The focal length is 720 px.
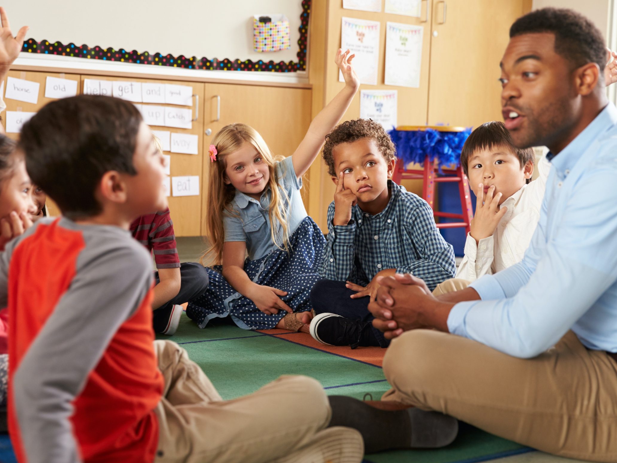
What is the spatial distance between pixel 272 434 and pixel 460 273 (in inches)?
43.3

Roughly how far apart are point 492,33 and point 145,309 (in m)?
4.58

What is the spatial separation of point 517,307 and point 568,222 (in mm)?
154

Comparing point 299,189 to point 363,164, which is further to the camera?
point 299,189

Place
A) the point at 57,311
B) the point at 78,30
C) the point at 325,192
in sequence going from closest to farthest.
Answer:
1. the point at 57,311
2. the point at 78,30
3. the point at 325,192

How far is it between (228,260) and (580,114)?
1537 millimetres

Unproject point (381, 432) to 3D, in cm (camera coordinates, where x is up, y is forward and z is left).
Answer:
(-35, 124, -13)

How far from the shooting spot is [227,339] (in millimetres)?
2251

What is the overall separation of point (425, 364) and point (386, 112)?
3586 millimetres

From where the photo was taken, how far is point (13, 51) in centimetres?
197

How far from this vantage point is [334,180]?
2.30 meters

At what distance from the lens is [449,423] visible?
4.20 ft

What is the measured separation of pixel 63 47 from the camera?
3.81 meters

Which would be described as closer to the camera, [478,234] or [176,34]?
[478,234]

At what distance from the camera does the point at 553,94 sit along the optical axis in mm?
1213

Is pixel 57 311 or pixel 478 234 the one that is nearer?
pixel 57 311

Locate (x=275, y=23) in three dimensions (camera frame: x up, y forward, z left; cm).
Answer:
(125, 430, 20)

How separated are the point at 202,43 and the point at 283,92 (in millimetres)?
575

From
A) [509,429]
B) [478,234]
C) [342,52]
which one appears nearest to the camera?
[509,429]

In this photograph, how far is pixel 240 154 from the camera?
2.44 m

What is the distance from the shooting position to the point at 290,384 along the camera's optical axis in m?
1.11

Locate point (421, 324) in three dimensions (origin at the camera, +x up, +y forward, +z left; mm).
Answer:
(-178, 1363, -215)

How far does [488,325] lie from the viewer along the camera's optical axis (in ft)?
3.89
